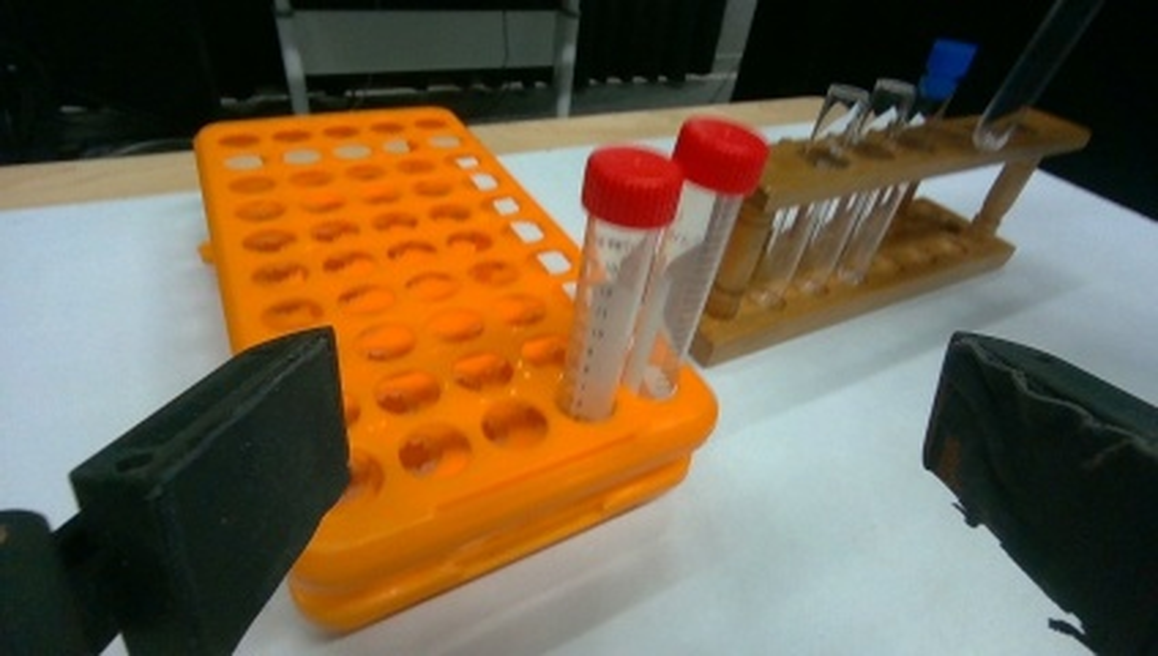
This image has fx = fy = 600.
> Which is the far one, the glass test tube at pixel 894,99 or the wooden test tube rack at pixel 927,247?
the wooden test tube rack
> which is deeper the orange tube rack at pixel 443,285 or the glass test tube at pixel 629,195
the orange tube rack
